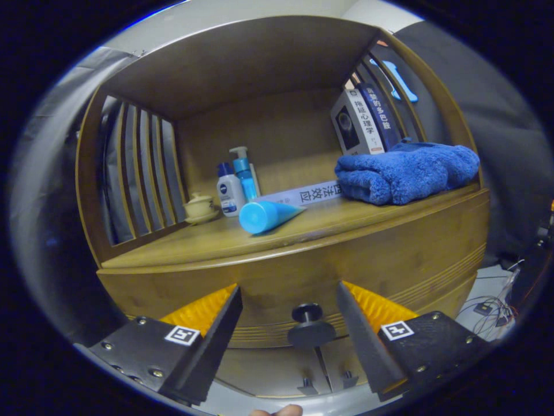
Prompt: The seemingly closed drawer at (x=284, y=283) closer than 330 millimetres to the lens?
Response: yes

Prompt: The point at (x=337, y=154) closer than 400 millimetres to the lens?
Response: no

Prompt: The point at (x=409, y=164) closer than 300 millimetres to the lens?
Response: yes

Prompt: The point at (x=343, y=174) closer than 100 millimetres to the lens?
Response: no

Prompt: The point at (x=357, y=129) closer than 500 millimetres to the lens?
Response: yes

